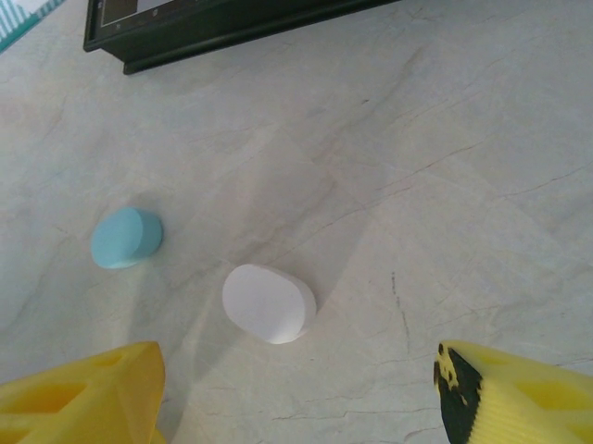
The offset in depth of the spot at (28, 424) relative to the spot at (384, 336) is -152 mm.
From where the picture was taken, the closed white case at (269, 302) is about 216 mm away.
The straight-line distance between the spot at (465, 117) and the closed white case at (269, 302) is 156 mm.
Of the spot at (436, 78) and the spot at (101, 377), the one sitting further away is the spot at (436, 78).
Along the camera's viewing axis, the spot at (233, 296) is 228 mm out.
